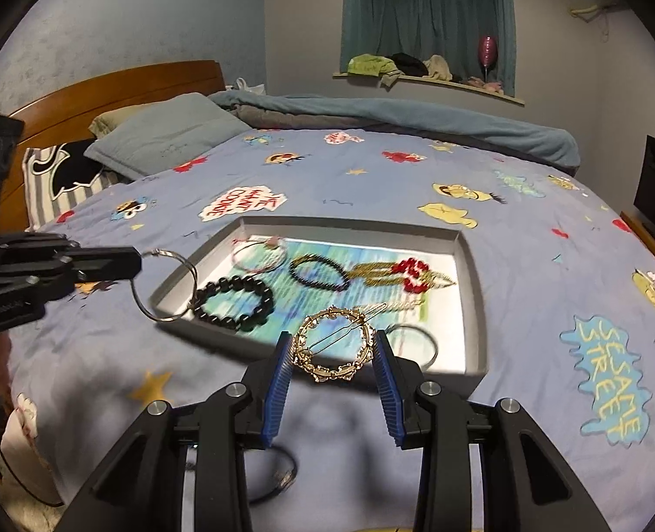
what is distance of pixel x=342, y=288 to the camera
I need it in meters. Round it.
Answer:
Around 0.27 m.
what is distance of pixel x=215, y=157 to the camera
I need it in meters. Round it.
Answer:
Around 0.76 m.
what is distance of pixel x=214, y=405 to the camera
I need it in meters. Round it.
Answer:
Around 0.07 m.
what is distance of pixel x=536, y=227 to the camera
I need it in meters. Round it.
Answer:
Around 0.36 m.
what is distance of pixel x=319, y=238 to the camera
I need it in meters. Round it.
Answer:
Around 0.34 m.
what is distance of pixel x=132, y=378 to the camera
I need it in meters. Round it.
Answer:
Around 0.18 m.
